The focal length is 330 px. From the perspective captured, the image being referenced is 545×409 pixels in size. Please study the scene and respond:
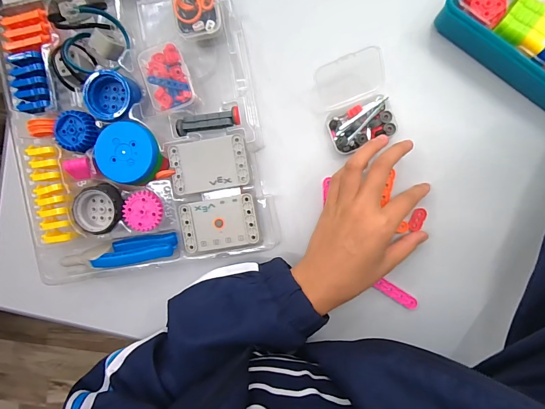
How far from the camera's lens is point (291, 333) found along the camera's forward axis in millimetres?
290

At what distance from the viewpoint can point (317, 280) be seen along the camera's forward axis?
0.29 meters

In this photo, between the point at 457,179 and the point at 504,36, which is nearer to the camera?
the point at 504,36

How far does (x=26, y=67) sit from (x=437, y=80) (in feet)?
1.39

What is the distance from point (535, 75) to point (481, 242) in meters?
0.16

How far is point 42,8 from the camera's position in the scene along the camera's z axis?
33.3cm

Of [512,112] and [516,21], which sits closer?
[516,21]

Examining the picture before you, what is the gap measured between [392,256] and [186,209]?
0.20m

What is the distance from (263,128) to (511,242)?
281 mm

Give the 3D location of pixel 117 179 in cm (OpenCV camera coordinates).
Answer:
(-15.6, -2.5, 32.8)

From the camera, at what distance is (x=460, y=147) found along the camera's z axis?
1.099 feet

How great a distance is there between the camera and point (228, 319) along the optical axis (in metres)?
0.28

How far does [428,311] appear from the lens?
0.34 meters

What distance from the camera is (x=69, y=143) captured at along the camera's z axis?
327mm

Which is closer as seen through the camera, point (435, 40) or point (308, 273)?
point (308, 273)

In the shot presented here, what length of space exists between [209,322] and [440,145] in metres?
0.29

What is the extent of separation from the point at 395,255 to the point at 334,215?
0.230 feet

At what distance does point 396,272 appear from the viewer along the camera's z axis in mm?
345

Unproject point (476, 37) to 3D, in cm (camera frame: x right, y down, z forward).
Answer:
(18.6, -15.2, 29.7)

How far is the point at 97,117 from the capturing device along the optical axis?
0.33 meters

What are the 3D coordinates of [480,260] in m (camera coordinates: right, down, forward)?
(0.216, 0.058, 0.339)
